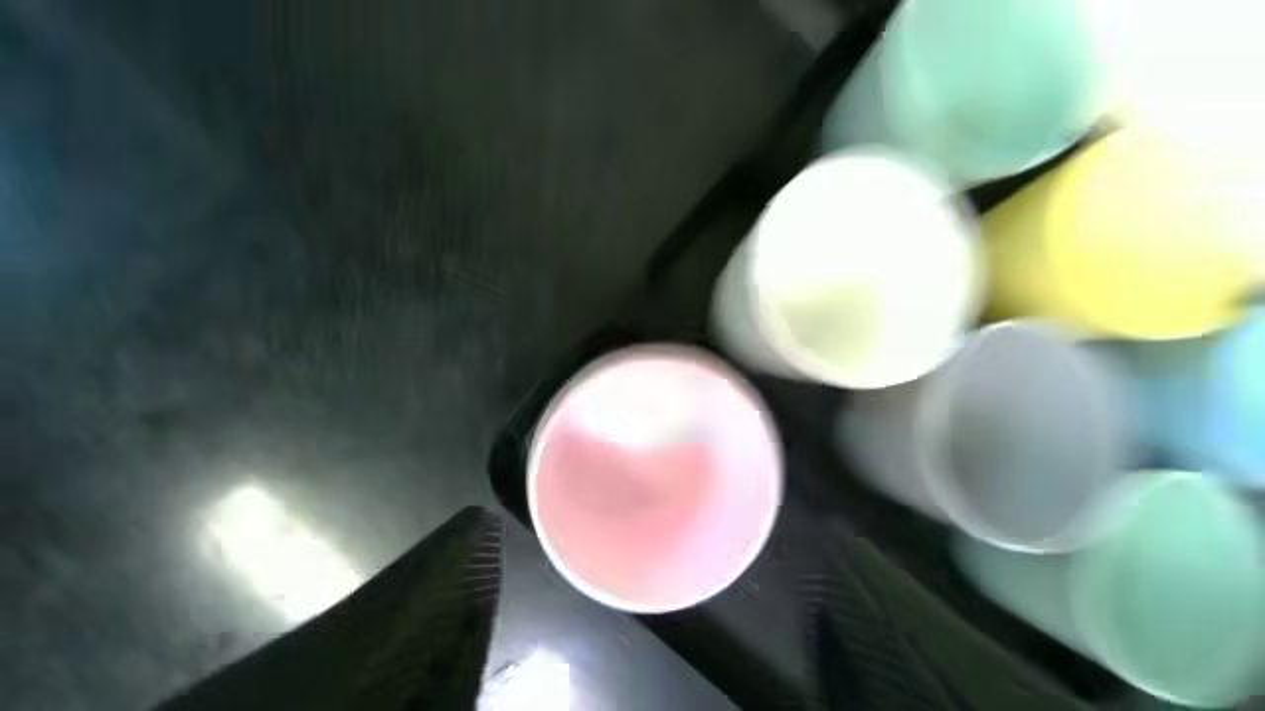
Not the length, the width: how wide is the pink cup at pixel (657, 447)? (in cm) 8.0 centimeters
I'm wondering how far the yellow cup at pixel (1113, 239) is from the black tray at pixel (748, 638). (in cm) 22.5 centimeters
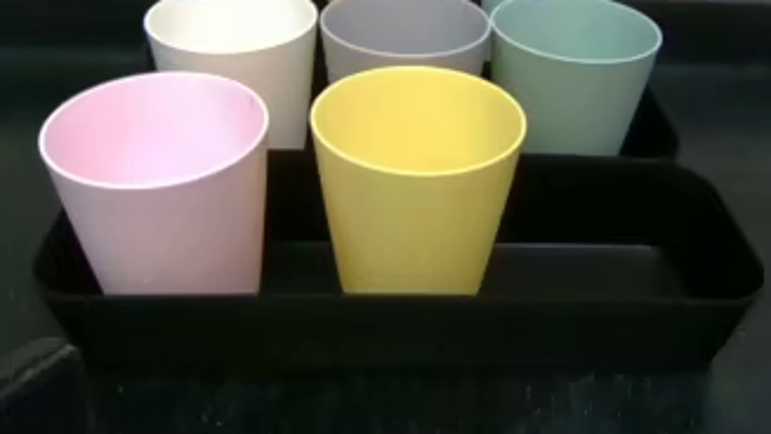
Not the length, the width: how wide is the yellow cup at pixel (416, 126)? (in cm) 6.5 centimeters
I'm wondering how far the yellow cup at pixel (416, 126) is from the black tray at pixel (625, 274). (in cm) 11.9 centimeters
